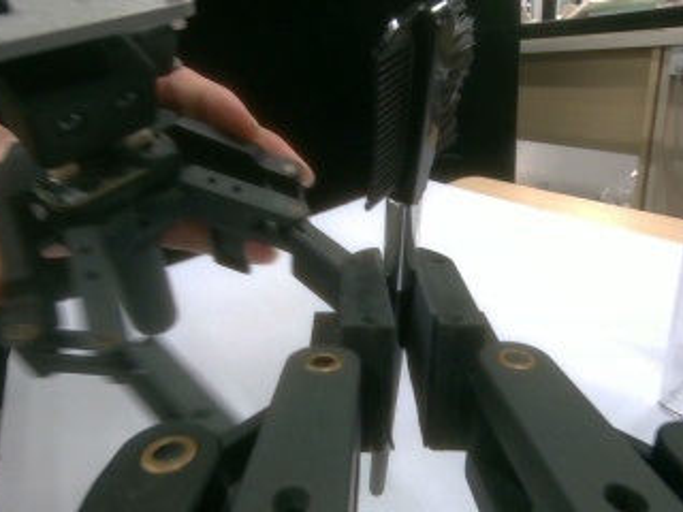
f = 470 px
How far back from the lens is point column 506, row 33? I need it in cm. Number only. 124.7
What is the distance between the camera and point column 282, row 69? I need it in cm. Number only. 94.2
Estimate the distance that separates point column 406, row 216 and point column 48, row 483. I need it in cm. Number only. 27.7
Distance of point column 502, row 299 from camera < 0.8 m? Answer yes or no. yes
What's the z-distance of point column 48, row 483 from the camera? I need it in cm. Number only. 25.9
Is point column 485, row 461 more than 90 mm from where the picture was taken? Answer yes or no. no
